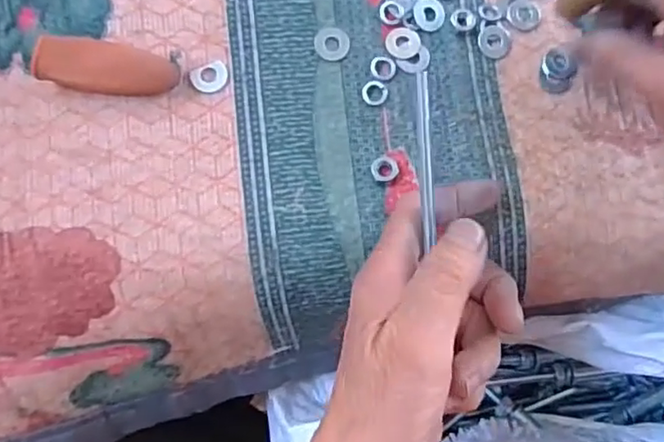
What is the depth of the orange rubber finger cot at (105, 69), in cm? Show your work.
Edges: (30, 57), (181, 78)
Actual size ≈ 7.5 cm
Apparent size = √((181 - 30)² + (78 - 57)²) = 152 px
Focal length ≈ 600 px
Depth = focal length × actual size / apparent size = 600 × 7.5 / 152 = 29.6 cm
